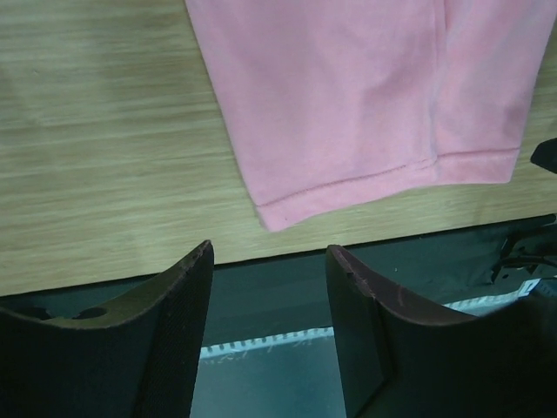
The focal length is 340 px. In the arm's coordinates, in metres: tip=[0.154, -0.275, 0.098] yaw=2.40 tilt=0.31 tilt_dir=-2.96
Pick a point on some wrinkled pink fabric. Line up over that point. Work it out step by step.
Wrinkled pink fabric: pixel (354, 102)
Where the gripper would land: (246, 159)
Error right in the image ≈ 0.067 m
Error up in the image ≈ 0.033 m
Image right, in the arm's axes = (cos(yaw), sin(yaw)) = (cos(2.40), sin(2.40)) = (-0.737, 0.675)
Image up, in the arm's axes = (-sin(yaw), cos(yaw)) = (-0.675, -0.737)
Move = error right × image right + error up × image up = 0.067 × (-0.737, 0.675) + 0.033 × (-0.675, -0.737) = (-0.072, 0.021) m
New position = tip + move = (0.154, -0.275) + (-0.072, 0.021) = (0.082, -0.254) m
Length of the move = √((-0.072)² + 0.021²) = 0.075 m
Already lined up (within 0.02 m)? 0.075 ≥ 0.02, so no
